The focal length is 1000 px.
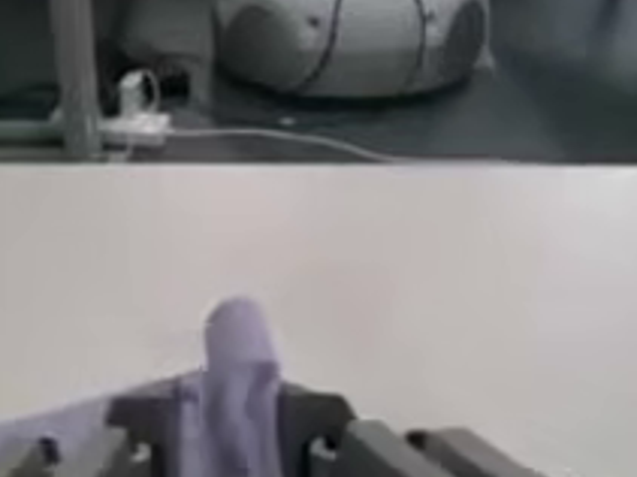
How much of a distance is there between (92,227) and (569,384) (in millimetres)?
137

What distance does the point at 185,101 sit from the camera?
201.5 cm

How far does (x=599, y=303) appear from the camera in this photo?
0.877 ft

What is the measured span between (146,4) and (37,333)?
7.612 feet

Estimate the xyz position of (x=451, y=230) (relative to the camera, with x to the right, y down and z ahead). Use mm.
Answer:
(38, -2, 291)

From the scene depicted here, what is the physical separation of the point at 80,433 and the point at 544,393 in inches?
4.42

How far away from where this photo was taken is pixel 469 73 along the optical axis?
223.4 centimetres

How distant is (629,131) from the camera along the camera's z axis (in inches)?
81.08

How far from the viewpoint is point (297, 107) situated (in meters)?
2.061

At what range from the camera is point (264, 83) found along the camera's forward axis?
202.8 centimetres

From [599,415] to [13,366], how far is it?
13.7 cm

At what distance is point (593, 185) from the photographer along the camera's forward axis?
0.316 metres

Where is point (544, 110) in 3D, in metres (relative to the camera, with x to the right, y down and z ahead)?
(0.466, -0.266, 2.120)

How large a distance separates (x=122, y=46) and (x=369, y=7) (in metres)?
0.632

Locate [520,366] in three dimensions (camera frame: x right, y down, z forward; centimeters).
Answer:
(4.8, 3.1, 24.5)

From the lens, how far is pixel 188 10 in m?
2.426

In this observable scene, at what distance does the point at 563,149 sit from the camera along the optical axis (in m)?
1.988

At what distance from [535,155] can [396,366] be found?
177.0 centimetres
